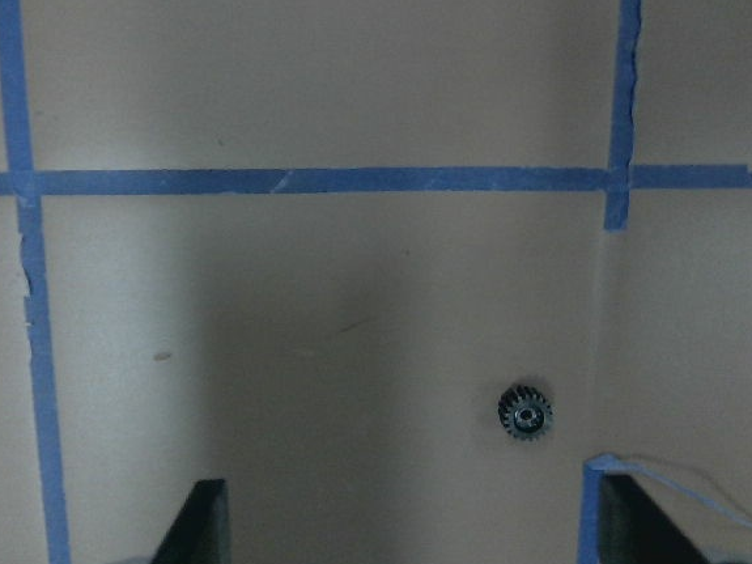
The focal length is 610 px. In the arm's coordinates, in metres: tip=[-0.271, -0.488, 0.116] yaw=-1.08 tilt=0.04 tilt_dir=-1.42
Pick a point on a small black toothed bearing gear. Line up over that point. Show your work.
Small black toothed bearing gear: at (525, 412)
Going straight down, the gripper lands at: (383, 374)
Error right in the image ≈ 0.061 m
Error up in the image ≈ -0.019 m
Image right, in the arm's axes = (cos(yaw), sin(yaw)) = (cos(-1.08), sin(-1.08)) = (0.471, -0.882)
Image up, in the arm's axes = (-sin(yaw), cos(yaw)) = (0.882, 0.471)
Move = error right × image right + error up × image up = 0.061 × (0.471, -0.882) + (-0.019) × (0.882, 0.471) = (0.012, -0.063) m
Goal = tip + move = (-0.271, -0.488) + (0.012, -0.063) = (-0.259, -0.551) m
Length of the move = √(0.012² + (-0.063)²) = 0.064 m
Already lined up (within 0.02 m)? 0.064 ≥ 0.02, so no
